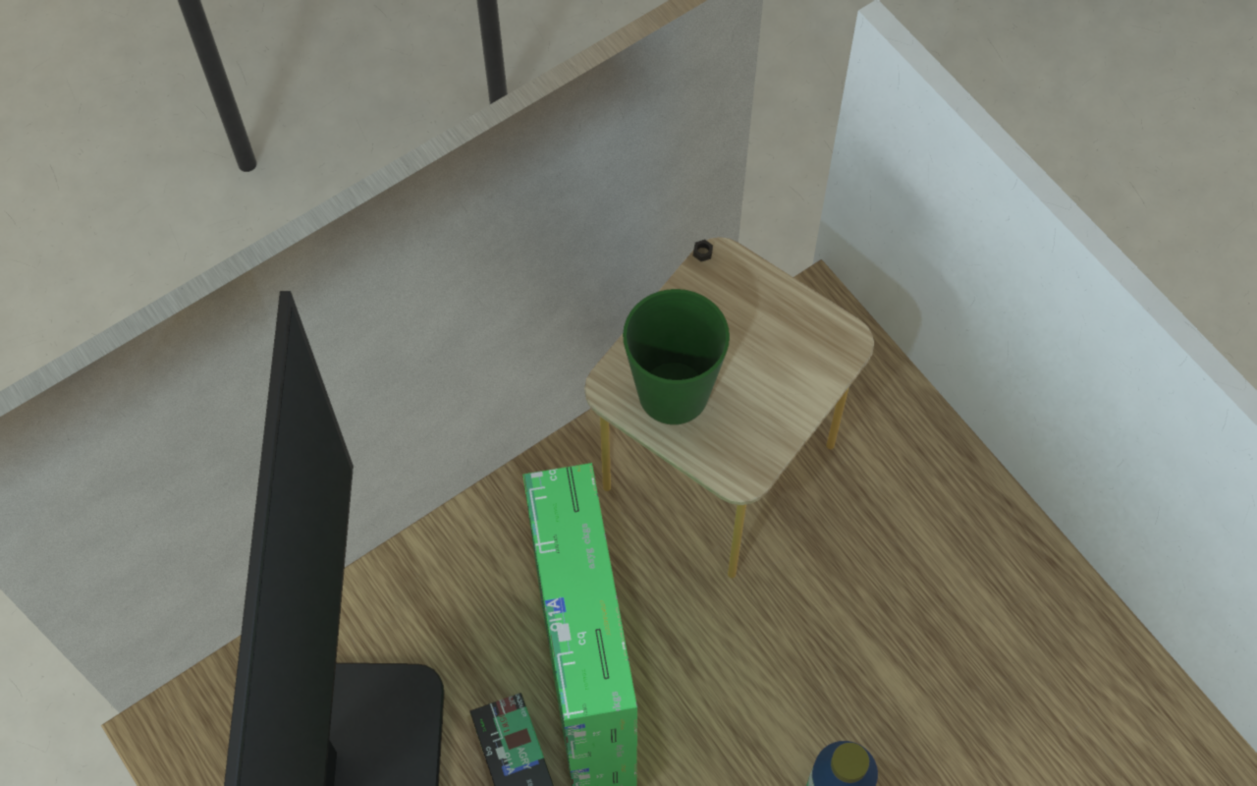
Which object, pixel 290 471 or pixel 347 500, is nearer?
pixel 290 471

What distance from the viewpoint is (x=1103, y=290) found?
4.479ft

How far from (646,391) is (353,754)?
0.435m

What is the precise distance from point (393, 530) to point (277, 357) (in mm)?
806

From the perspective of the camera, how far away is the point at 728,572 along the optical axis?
1.643 m

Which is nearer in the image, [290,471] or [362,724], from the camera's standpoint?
[290,471]

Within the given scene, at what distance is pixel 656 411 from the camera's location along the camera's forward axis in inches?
57.28

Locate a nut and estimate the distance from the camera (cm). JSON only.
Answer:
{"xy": [705, 246], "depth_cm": 154.8}

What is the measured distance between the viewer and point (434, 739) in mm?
1574

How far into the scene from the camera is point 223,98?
2.450 m

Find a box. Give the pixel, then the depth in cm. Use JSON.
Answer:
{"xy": [583, 627], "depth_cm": 133.3}

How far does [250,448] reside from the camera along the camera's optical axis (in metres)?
1.692

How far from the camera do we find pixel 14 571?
159.6cm

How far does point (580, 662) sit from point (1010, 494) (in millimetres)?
547

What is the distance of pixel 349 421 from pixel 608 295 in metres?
0.324

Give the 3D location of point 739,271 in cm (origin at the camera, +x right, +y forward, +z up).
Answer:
(9.6, 154.1, 10.5)

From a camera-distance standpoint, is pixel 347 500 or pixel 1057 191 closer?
pixel 1057 191

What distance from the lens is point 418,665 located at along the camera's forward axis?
63.12 inches

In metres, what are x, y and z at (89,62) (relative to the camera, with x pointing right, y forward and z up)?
(-0.816, 2.701, 0.501)
